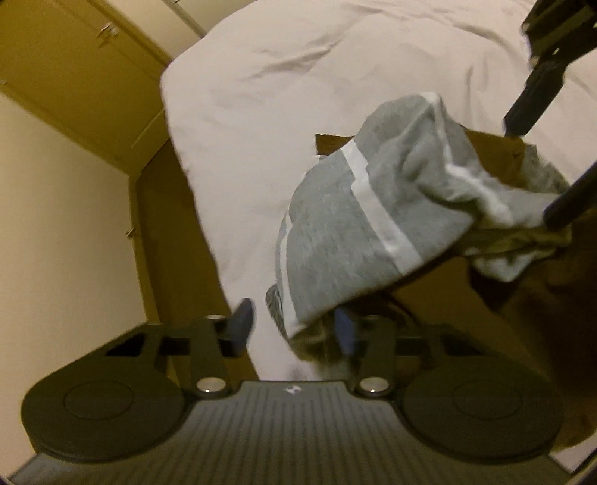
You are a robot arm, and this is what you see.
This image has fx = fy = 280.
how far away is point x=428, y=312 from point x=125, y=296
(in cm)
124.1 cm
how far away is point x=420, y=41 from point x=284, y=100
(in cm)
25.2 cm
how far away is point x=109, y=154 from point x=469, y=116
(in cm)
189.3 cm
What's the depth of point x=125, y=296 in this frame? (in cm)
103.8 cm
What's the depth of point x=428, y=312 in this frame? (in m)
0.121 m
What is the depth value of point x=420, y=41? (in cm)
33.2 cm
